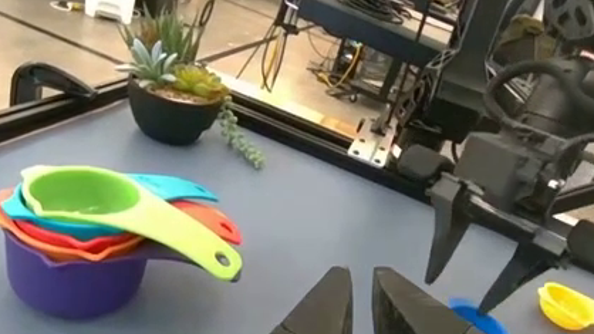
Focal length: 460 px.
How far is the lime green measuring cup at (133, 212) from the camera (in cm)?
25.8
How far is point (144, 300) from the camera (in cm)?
31.1
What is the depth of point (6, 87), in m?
2.36
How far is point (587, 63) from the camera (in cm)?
32.1
